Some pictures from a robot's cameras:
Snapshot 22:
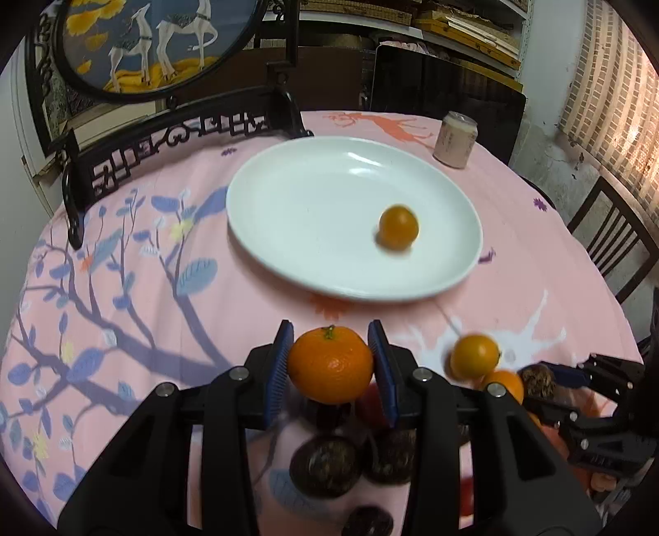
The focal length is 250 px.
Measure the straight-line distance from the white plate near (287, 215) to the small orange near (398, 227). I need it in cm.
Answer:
10.8
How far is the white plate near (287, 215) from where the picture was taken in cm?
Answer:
24.8
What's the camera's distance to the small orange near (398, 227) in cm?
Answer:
21.2
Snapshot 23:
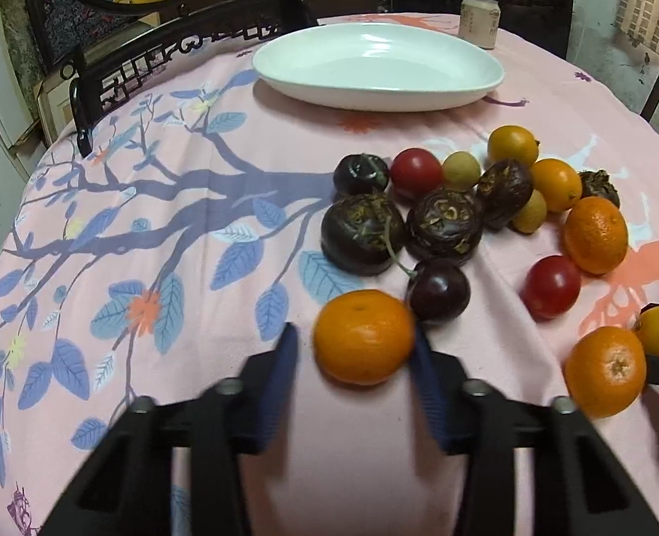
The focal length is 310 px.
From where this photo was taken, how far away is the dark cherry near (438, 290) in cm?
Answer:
11.3
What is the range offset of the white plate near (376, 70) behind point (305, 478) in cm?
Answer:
17.6
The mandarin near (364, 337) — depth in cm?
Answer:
10.3
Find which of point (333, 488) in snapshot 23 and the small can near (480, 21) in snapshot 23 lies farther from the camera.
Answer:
small can near (480, 21) in snapshot 23
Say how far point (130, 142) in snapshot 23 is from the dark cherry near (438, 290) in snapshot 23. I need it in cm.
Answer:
31.9
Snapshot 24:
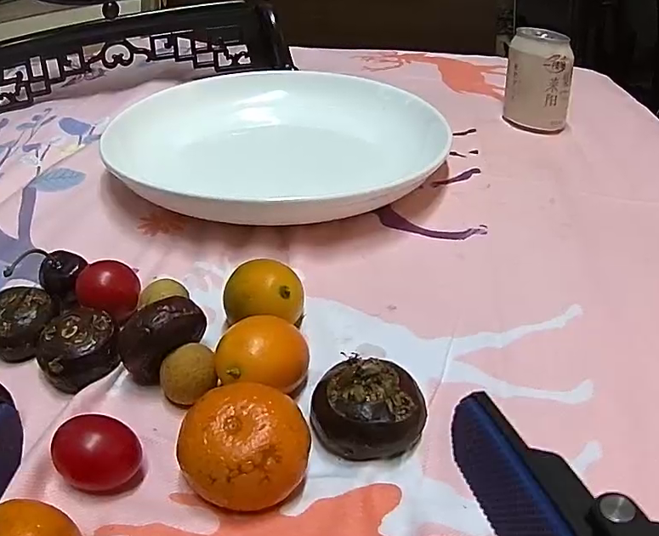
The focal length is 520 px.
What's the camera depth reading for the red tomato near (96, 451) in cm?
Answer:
16.1
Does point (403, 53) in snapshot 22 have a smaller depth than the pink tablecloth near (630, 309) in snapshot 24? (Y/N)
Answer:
N
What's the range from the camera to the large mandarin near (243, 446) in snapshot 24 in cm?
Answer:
15.8
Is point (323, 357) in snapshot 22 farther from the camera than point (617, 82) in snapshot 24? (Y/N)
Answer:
N
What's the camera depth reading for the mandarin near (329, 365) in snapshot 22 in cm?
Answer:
9.6
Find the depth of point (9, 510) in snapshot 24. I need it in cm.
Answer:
12.6
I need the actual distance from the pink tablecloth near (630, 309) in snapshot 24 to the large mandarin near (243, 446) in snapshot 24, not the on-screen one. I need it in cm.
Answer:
21.8
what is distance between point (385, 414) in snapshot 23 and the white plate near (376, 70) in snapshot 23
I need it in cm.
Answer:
31.5
